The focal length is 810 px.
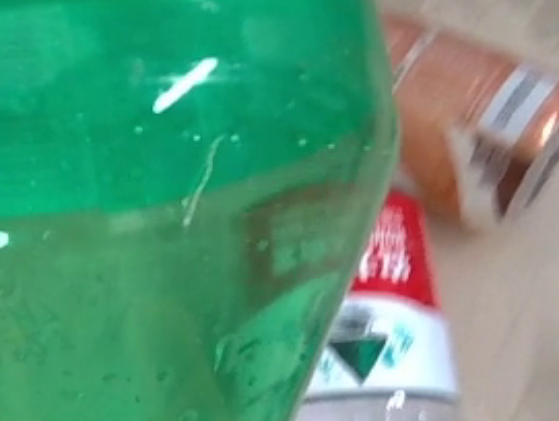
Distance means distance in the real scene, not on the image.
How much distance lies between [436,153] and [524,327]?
73 millimetres

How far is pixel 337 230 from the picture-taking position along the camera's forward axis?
0.212 ft

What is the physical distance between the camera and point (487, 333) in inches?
12.15

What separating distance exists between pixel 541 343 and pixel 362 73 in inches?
10.43

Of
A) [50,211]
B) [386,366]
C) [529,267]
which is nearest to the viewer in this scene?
[50,211]

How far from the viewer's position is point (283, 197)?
0.192 ft

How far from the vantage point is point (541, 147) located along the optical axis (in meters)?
0.28

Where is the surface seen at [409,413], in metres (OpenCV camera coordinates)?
(0.035, 0.057, 0.231)

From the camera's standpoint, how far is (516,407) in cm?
29.4

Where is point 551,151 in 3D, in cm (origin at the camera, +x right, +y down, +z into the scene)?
(9.0, -1.9, 29.6)

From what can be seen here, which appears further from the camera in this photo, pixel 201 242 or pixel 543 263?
pixel 543 263

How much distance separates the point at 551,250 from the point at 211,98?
0.30 meters

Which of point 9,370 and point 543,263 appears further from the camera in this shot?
point 543,263

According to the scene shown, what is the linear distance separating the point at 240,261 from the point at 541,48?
0.36 meters

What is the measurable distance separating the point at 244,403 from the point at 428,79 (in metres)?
0.24

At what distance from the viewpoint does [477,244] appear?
1.077ft

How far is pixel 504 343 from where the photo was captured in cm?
30.7

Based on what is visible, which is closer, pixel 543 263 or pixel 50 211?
pixel 50 211

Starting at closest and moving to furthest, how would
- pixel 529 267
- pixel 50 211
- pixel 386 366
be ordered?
pixel 50 211 → pixel 386 366 → pixel 529 267

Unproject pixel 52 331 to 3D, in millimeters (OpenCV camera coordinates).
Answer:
(-15, 8, 52)

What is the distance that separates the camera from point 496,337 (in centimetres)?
30.8

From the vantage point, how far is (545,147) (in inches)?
11.11
